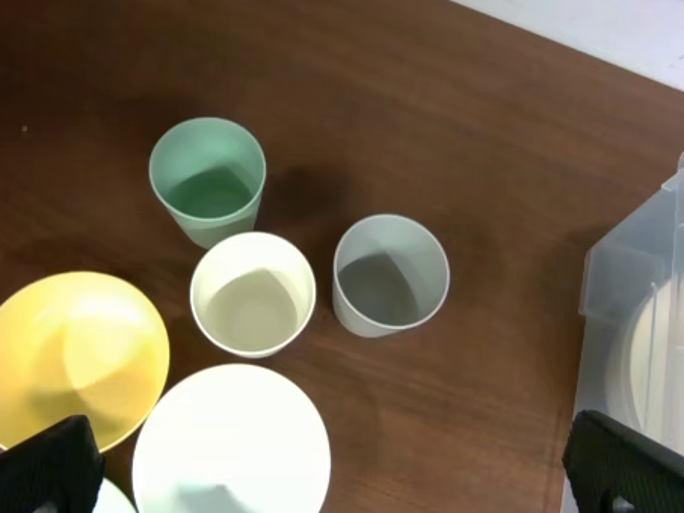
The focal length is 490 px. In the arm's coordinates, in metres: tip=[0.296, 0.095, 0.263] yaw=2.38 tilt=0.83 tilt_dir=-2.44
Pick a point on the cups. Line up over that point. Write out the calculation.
Cups: at (249, 293)
Spot straight below the gripper: (288, 450)
Gap right in the image ≈ -0.034 m
Gap up in the image ≈ 0.113 m
Image right, in the arm's axes = (cos(yaw), sin(yaw)) = (cos(2.38), sin(2.38)) = (-0.724, 0.690)
Image up, in the arm's axes = (-sin(yaw), cos(yaw)) = (-0.690, -0.724)
Move = gap right × image right + gap up × image up = -0.034 × (-0.724, 0.690) + 0.113 × (-0.690, -0.724) = (-0.053, -0.105) m
New position = tip + move = (0.296, 0.095) + (-0.053, -0.105) = (0.243, -0.010) m
Distance to move = √((-0.053)² + (-0.105)²) = 0.118 m
Lined up before the move (within 0.02 m)? 0.118 ≥ 0.02, so no
